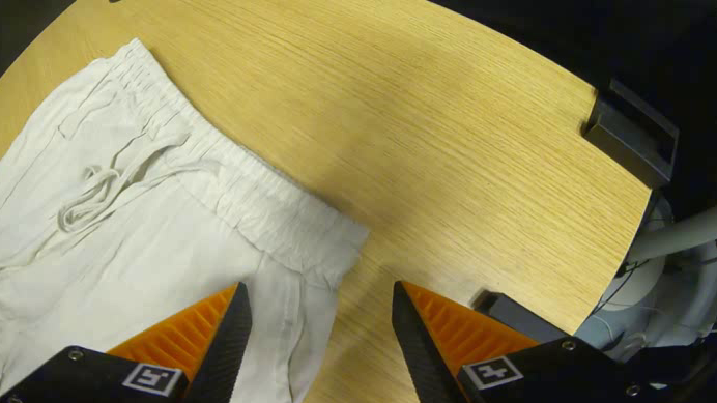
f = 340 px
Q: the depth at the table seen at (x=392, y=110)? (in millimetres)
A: Around 205 mm
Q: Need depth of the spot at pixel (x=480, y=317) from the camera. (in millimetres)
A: Around 115 mm
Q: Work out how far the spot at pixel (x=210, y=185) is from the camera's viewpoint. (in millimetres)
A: Around 180 mm
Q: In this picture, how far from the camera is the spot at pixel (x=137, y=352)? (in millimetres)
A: Around 80 mm
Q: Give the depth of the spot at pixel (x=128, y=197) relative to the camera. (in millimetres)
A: Around 182 mm
